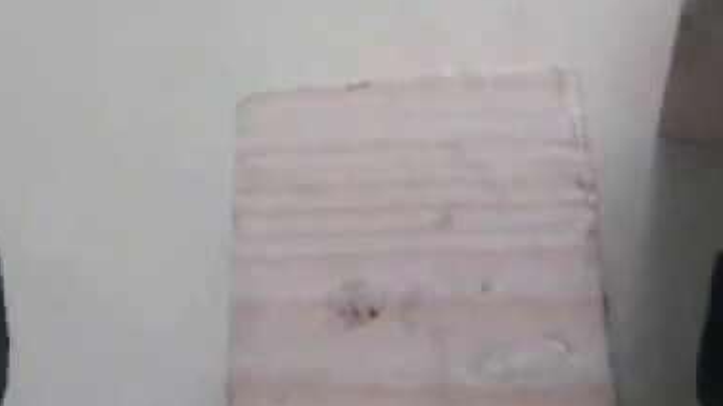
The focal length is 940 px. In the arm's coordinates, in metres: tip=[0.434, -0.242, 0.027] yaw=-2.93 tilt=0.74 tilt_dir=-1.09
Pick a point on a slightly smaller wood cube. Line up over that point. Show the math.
Slightly smaller wood cube: pixel (417, 274)
Where the gripper would land: (373, 318)
Gap right in the image: about 0.005 m
Gap up in the image: about 0.006 m
Image right, in the arm's axes = (cos(yaw), sin(yaw)) = (cos(-2.93), sin(-2.93)) = (-0.978, -0.210)
Image up, in the arm's axes = (-sin(yaw), cos(yaw)) = (0.210, -0.978)
Move = gap right * image right + gap up * image up = 0.005 * (-0.978, -0.210) + 0.006 * (0.210, -0.978) = (-0.004, -0.007) m
Target = tip + move = (0.434, -0.242) + (-0.004, -0.007) = (0.430, -0.249) m
Length of the move = sqrt((-0.004)^2 + (-0.007)^2) = 0.008 m
Lined up before the move (within 0.02 m)? 0.008 < 0.02, so yes
